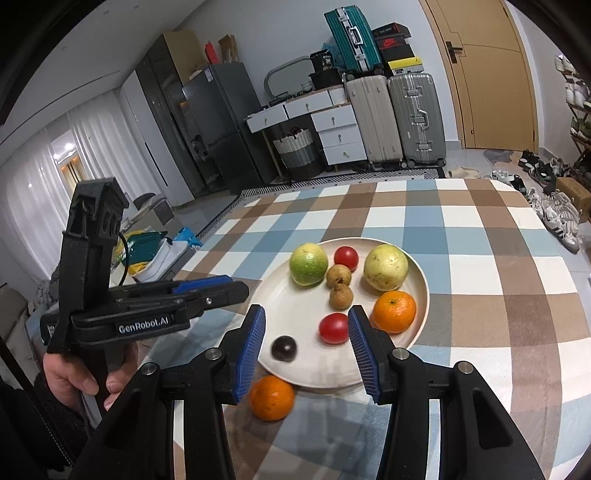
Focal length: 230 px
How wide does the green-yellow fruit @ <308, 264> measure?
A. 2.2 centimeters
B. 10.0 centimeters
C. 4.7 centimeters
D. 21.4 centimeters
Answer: C
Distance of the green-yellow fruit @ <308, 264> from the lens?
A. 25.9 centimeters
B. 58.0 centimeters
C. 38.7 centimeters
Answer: A
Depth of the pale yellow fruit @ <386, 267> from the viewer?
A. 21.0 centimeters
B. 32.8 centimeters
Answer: A
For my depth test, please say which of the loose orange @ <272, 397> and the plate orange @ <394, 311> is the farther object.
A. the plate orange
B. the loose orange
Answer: A
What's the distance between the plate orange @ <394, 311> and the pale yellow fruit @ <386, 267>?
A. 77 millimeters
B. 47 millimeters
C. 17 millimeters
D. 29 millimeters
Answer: B
